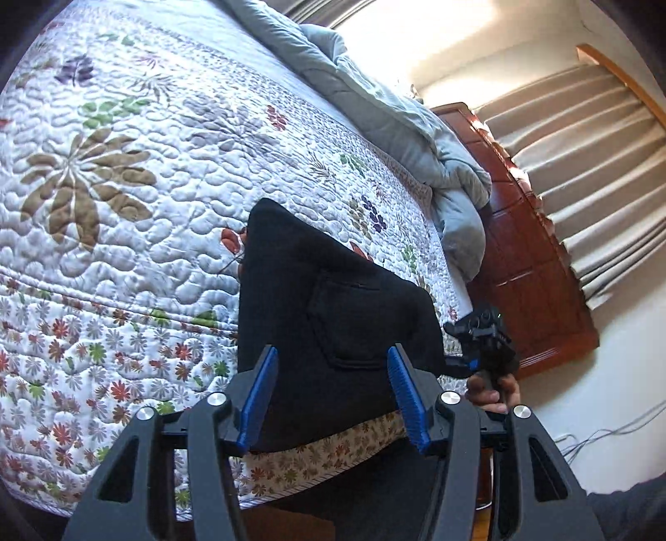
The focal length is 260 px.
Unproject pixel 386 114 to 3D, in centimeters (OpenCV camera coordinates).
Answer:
(18.8, -59.6, 74.7)

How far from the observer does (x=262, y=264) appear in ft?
0.659

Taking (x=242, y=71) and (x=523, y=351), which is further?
(x=523, y=351)

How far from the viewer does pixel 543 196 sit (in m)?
0.903

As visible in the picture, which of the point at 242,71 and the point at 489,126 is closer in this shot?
the point at 242,71

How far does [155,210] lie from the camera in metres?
0.173

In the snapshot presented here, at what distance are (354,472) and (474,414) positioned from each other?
0.247 m

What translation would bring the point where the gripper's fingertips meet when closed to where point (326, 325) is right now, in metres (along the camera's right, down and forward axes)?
(-0.006, 0.003, 0.090)

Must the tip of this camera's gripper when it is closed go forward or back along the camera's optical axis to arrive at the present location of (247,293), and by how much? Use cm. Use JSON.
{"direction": "forward", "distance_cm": 5.9}

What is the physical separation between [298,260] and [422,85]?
7.578ft

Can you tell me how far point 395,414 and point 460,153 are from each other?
108.7 centimetres

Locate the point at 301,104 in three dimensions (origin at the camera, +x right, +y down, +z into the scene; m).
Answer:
(-0.081, -0.459, 0.537)

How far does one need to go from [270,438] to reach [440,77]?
251.5 centimetres

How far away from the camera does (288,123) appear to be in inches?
17.15

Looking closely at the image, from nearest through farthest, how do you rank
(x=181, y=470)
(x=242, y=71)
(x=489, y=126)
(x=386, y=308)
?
(x=181, y=470) → (x=386, y=308) → (x=242, y=71) → (x=489, y=126)

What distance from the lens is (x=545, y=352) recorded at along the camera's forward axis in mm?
802

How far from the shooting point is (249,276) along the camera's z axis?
195 millimetres

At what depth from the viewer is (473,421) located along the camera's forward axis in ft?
0.208

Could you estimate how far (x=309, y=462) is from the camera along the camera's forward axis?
197 mm

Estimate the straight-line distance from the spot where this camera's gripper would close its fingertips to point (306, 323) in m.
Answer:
0.079

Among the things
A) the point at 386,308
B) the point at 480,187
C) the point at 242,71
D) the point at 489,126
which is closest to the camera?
the point at 386,308

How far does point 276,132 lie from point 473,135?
1.487 meters

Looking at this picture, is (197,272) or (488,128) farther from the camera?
(488,128)

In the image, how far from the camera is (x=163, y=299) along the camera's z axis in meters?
0.162

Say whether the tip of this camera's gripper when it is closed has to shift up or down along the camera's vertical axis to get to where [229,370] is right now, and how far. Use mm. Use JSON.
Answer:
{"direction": "down", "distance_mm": 36}

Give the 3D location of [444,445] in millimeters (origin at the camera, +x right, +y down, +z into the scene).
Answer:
(35, 52, 63)

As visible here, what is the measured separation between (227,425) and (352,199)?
46.2cm
